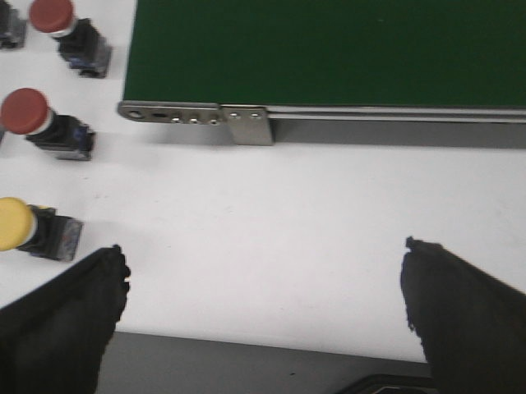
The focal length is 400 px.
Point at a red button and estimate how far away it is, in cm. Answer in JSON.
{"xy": [25, 110], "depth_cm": 30.1}
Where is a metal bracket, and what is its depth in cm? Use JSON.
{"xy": [249, 123], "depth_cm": 31.2}
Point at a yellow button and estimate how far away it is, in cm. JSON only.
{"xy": [17, 217], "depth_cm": 27.7}
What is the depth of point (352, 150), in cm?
34.4
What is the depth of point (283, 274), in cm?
32.1
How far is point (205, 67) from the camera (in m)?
0.304
